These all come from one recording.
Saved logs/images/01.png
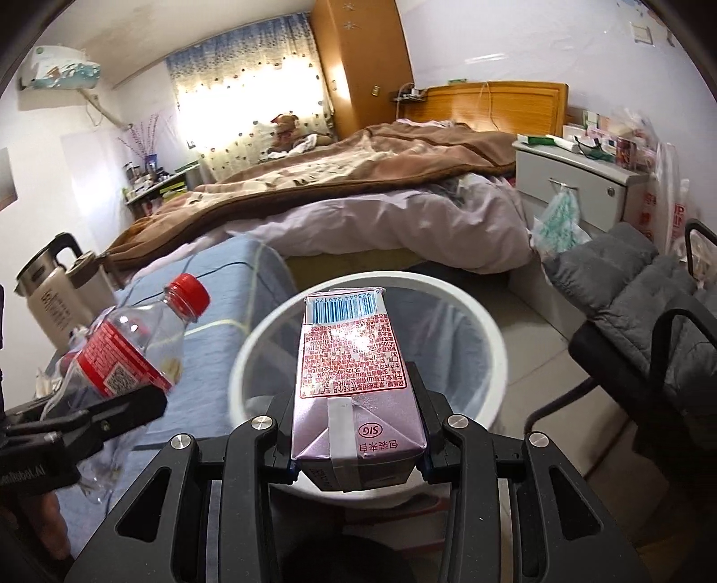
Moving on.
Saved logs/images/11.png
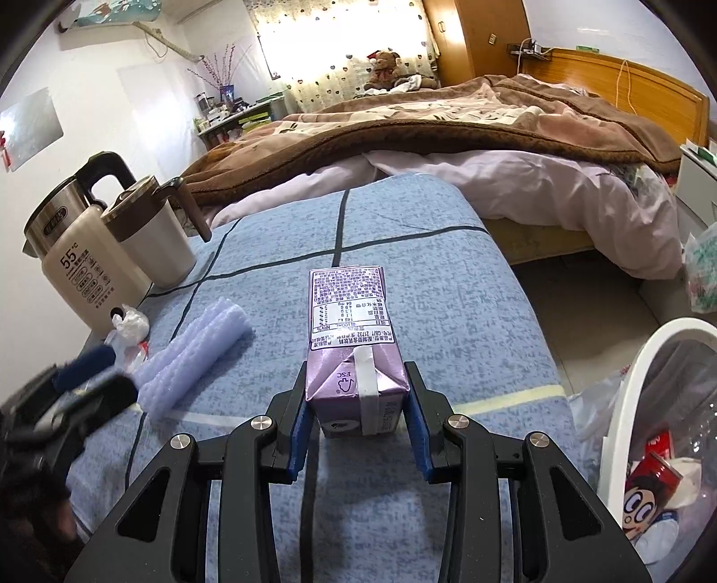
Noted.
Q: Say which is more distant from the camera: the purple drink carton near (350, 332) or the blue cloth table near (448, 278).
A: the blue cloth table
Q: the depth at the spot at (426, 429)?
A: roughly 75 millimetres
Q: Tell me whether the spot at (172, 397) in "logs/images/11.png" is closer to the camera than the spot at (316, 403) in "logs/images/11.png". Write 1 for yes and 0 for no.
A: 0
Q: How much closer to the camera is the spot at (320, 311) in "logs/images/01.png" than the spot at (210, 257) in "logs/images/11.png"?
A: 203 millimetres
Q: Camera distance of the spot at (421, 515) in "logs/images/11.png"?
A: roughly 95 millimetres
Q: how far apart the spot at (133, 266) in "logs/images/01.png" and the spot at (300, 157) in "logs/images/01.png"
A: roughly 1403 millimetres
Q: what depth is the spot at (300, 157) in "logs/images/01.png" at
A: roughly 1685 millimetres
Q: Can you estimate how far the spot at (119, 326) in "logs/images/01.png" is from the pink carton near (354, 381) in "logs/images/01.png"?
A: roughly 122 millimetres
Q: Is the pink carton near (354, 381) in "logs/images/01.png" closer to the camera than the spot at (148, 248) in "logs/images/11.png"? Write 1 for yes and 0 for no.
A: 1
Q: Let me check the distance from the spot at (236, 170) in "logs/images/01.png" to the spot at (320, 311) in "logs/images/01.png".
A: roughly 2821 millimetres
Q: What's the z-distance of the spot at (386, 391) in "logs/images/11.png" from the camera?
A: roughly 90 millimetres
